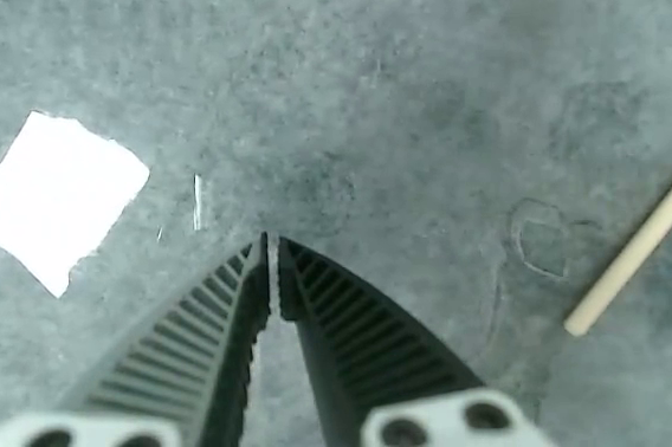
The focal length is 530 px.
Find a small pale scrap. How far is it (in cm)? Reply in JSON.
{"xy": [65, 181], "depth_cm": 13.8}
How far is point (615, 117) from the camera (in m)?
0.149
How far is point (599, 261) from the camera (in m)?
0.158
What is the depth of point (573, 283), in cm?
15.9
